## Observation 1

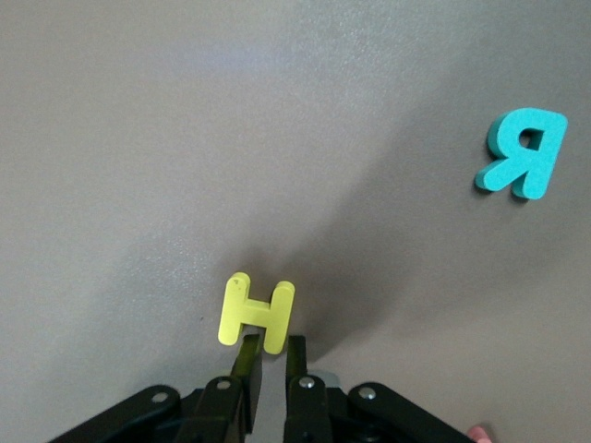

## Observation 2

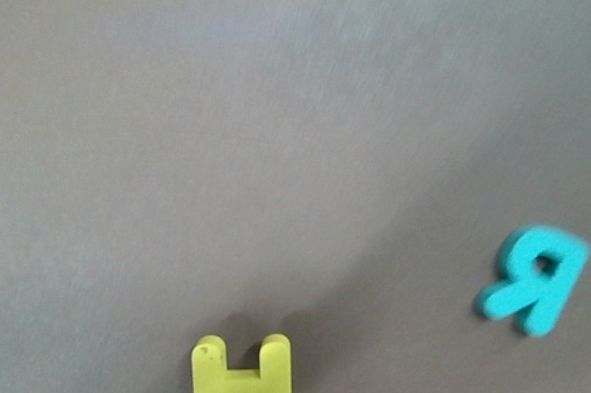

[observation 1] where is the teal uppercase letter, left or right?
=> right
